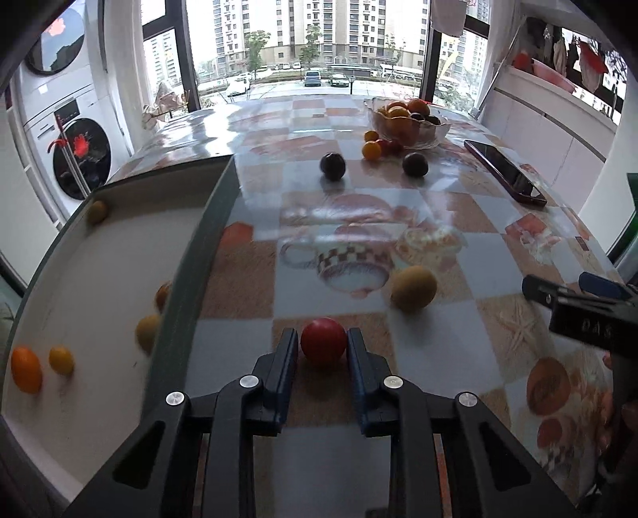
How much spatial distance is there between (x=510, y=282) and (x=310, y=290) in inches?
6.13

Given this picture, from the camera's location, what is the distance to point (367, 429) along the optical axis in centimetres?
6.6

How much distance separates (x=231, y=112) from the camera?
0.423 meters

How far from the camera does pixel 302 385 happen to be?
0.376 ft

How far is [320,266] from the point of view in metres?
0.162

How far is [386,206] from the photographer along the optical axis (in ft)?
0.667

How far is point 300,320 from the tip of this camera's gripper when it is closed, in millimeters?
16

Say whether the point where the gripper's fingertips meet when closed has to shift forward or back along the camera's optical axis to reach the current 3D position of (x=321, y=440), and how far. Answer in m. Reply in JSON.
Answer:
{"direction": "back", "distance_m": 0.034}

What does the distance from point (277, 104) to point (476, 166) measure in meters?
0.419

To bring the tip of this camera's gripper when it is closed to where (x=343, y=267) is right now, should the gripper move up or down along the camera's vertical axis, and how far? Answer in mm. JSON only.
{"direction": "up", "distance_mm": 38}

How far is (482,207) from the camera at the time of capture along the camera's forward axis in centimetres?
21.2

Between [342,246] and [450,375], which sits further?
[342,246]

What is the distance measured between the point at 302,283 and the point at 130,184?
0.234m

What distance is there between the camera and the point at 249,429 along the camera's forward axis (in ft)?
0.212

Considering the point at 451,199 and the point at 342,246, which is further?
the point at 451,199

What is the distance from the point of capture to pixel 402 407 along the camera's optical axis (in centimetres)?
6.6

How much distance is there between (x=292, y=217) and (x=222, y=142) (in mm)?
228

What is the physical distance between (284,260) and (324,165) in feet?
0.365

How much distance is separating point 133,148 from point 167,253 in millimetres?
1875

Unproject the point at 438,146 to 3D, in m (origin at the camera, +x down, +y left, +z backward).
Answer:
(-0.189, -0.174, -0.304)

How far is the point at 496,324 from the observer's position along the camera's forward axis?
0.131 metres

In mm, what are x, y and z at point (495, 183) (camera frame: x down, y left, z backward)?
(-118, -229, -250)

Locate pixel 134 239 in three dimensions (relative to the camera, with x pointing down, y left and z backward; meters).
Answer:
(-0.031, 0.174, -0.180)

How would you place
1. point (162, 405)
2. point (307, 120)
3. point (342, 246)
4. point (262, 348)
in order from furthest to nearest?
point (307, 120), point (342, 246), point (262, 348), point (162, 405)

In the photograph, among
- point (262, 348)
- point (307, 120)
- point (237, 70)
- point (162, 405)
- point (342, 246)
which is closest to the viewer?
point (162, 405)

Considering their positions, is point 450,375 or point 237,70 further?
point 237,70

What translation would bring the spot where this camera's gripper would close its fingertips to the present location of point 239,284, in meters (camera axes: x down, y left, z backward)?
(-0.027, 0.053, -0.023)
